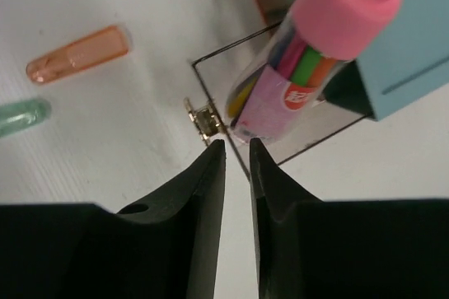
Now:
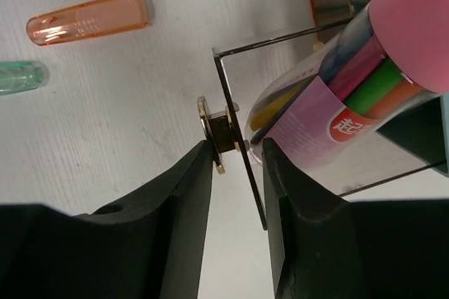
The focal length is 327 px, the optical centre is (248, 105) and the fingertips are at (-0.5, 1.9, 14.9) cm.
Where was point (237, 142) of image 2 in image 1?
[220, 127]
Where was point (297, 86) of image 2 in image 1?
[255, 75]
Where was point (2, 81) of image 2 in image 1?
[11, 121]
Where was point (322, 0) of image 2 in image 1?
[269, 6]
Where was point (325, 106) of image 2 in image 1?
[277, 86]
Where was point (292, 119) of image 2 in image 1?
[256, 100]
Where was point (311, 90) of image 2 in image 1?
[264, 76]
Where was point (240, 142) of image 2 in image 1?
[222, 126]
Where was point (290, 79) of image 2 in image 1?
[250, 71]
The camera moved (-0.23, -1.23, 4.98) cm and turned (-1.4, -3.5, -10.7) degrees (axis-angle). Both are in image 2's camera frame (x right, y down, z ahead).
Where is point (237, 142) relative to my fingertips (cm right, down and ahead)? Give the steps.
Same point in image 1: (220, 127)
Lens distortion: small
With the camera's turn undone = (220, 127) rotated by (1.4, 3.5, 10.7) degrees = (237, 115)
Parallax in y = 115 - 142 = -27 px
Pixels from centre = 115 - 105 = 10 px
Depth = (focal length * move down - pixels from centre * move ahead) / parallax = (327 * (-1.23) - 10 * 4.98) / (-27) = (-402.21 - 49.8) / (-27) = -452.01 / (-27) = 16.7 cm
Right of the camera = (x - centre x) * depth / focal length = (237 - 248) * 16.7 / 327 = -0.6 cm
Down from the camera = (y - centre y) * depth / focal length = (142 - 105) * 16.7 / 327 = 1.9 cm
Offset = (right, down, depth) - fingertips = (-0.6, 1.9, 16.7) - (-0.5, 1.9, 14.9) = (-0.1, 0.0, 1.8) cm
Would the fingertips close on that exact spot? maybe
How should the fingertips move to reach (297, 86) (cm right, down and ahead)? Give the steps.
Same point in image 1: (255, 75)
Lens distortion: small
With the camera's turn undone = (255, 75) rotated by (1.4, 3.5, 10.7) degrees = (281, 71)
Parallax in x = 281 - 297 = -16 px
Pixels from centre = 281 - 248 = 33 px
Depth = (focal length * move right - pixels from centre * move ahead) / parallax = (327 * (-0.23) - 33 * 4.98) / (-16) = (-75.21 - 164.34) / (-16) = -239.55 / (-16) = 15.0 cm
Right of the camera = (x - centre x) * depth / focal length = (297 - 248) * 15.0 / 327 = 2.2 cm
Down from the camera = (y - centre y) * depth / focal length = (86 - 105) * 15.0 / 327 = -0.9 cm
Offset = (right, down, depth) - fingertips = (2.2, -0.9, 15.0) - (-0.5, 1.9, 14.9) = (2.7, -2.8, 0.1) cm
Would the fingertips close on that exact spot? no
